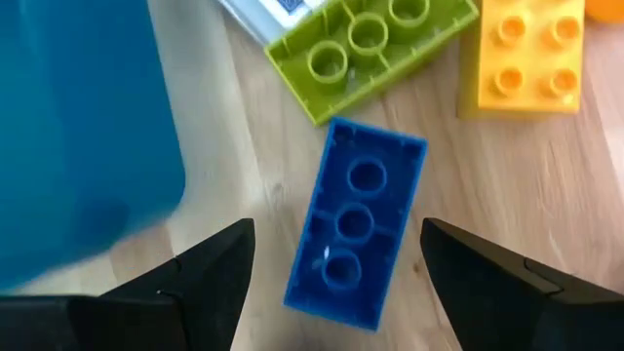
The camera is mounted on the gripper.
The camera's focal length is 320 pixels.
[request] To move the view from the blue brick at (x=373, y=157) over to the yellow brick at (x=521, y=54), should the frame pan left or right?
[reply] right
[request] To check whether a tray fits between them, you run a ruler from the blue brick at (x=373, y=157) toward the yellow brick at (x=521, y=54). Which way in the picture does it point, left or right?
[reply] right
